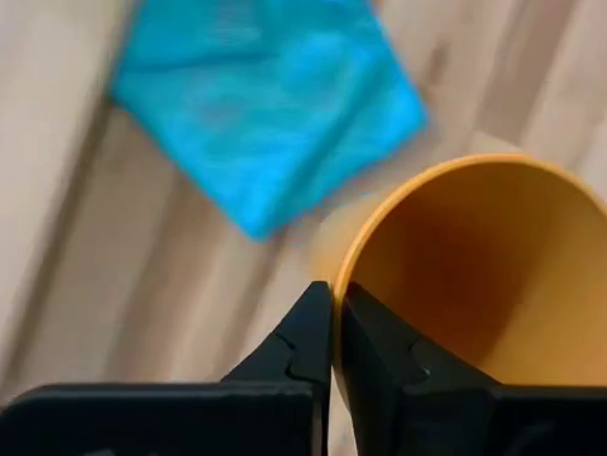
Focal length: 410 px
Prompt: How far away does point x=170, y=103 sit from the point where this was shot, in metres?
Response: The camera is 0.26 m from point x=170, y=103.

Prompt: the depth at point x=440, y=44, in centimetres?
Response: Estimated at 29 cm.

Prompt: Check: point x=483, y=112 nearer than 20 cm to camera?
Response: No.

